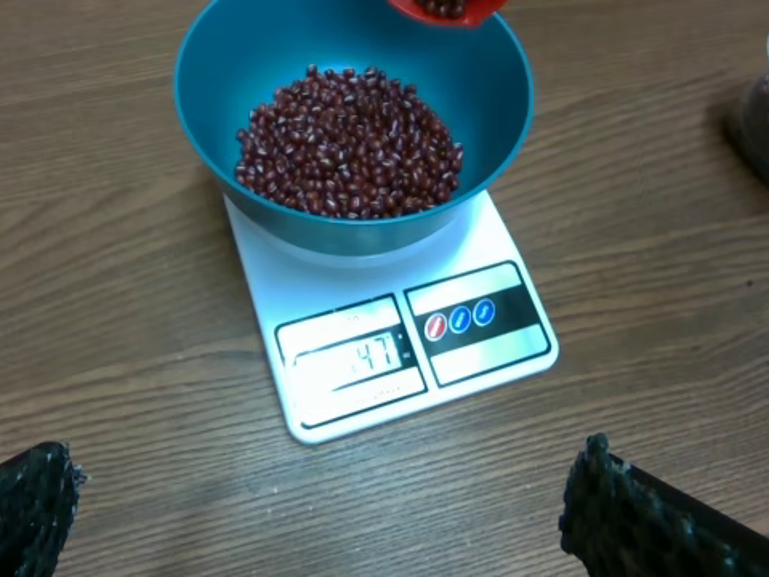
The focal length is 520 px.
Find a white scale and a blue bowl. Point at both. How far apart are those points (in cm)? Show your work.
White scale: at (409, 327), depth ≈ 28.0 cm
Blue bowl: at (255, 40), depth ≈ 28.7 cm
Gap in the image plane ≈ 17.9 cm
Depth gap = 28.7 − 28.0 = 0.7 cm
Total distance = √(gap in the image plane² + depth gap²) = √(17.9² + 0.7²) = 17.9 cm
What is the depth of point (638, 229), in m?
0.333
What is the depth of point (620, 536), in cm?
8.3
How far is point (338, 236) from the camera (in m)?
0.225
